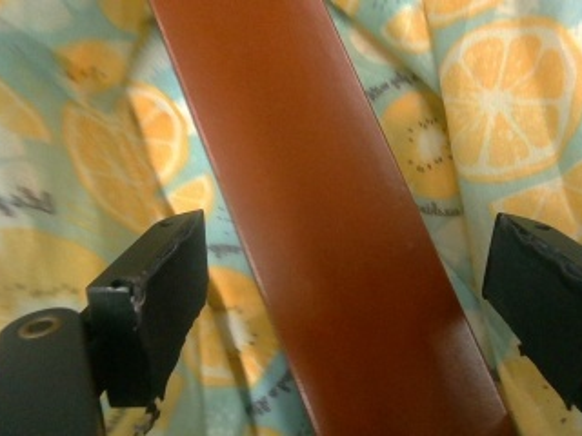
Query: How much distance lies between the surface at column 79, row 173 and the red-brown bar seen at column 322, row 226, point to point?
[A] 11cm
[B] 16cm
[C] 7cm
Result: [C] 7cm
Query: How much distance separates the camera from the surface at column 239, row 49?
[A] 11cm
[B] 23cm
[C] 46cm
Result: [A] 11cm
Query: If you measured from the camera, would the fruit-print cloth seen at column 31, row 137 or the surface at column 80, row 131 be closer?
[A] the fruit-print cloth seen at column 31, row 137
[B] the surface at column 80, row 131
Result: [A] the fruit-print cloth seen at column 31, row 137
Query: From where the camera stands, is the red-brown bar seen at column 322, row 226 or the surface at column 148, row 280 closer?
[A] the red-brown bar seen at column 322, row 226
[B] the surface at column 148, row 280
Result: [B] the surface at column 148, row 280
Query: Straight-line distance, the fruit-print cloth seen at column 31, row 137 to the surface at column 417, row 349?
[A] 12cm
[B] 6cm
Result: [A] 12cm
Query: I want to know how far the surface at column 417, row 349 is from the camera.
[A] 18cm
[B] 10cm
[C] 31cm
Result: [B] 10cm
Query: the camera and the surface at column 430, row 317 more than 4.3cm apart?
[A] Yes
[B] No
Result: [A] Yes
